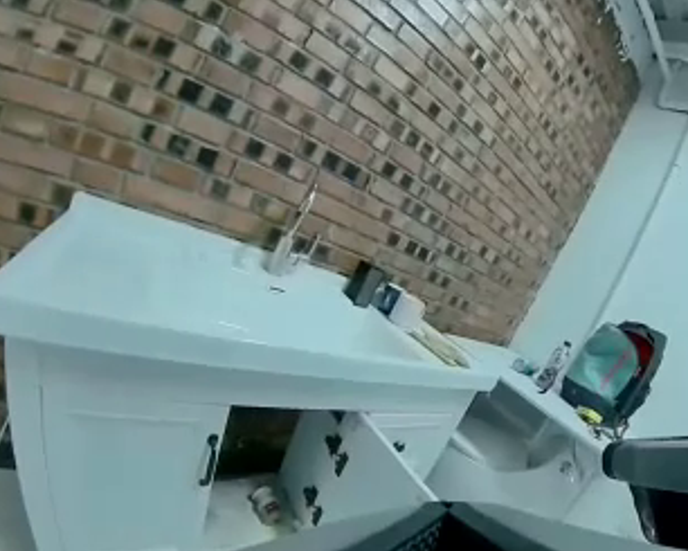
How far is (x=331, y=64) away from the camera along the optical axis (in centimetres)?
86.3

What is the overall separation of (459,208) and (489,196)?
15.7 cm

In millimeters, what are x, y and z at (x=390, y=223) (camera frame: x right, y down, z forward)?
(144, -170, 1112)

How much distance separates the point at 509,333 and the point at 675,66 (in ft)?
6.465

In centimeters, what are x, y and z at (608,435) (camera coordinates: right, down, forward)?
(82.7, 49.9, 78.0)

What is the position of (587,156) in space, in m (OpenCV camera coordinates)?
(1.210, -0.688, 1.463)

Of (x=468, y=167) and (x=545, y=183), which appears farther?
(x=545, y=183)

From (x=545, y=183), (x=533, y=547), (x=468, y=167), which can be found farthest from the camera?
(x=545, y=183)

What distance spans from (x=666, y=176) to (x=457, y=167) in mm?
1234

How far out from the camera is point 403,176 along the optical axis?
1.070 m

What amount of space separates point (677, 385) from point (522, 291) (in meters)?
0.899

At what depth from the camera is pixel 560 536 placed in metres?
0.057

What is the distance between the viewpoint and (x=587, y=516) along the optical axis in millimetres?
786

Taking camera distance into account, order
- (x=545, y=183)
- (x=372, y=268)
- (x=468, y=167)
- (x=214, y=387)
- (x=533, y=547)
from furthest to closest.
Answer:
(x=545, y=183)
(x=468, y=167)
(x=372, y=268)
(x=214, y=387)
(x=533, y=547)

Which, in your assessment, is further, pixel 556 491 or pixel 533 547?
pixel 556 491

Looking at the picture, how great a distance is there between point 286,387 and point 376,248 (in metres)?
0.647

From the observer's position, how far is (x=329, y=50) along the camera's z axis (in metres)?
0.847

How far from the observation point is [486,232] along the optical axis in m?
1.326

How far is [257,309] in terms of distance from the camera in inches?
30.23

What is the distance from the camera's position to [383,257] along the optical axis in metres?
1.147

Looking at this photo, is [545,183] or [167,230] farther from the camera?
[545,183]

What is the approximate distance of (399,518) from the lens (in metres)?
0.083

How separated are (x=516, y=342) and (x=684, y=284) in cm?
93.0
